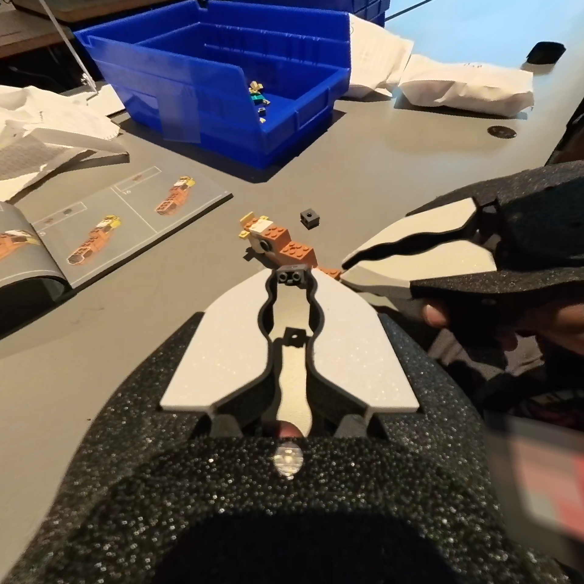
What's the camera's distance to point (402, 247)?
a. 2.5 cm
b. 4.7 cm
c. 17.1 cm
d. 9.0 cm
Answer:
c
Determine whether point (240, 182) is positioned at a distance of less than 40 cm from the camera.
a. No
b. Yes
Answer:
b
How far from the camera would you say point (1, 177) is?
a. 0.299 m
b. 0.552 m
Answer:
a
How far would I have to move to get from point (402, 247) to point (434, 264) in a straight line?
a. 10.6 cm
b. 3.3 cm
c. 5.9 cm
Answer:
b
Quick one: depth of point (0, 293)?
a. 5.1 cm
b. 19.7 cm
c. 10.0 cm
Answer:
b
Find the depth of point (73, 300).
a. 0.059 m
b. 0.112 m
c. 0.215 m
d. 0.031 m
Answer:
c
